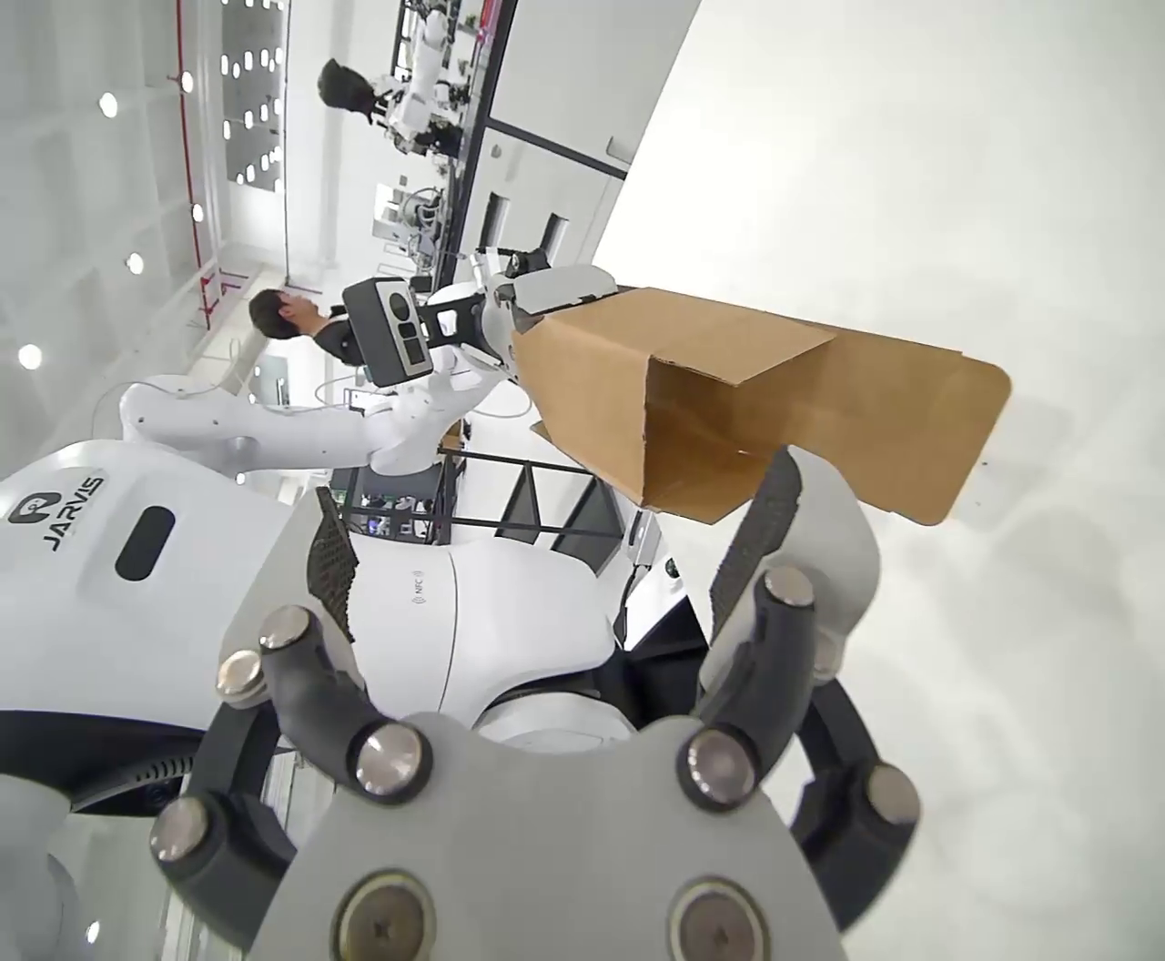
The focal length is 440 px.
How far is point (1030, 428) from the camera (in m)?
0.201
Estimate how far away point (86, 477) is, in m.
0.324
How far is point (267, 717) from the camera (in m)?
0.073
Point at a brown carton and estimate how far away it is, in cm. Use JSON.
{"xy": [876, 405], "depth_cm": 18.2}
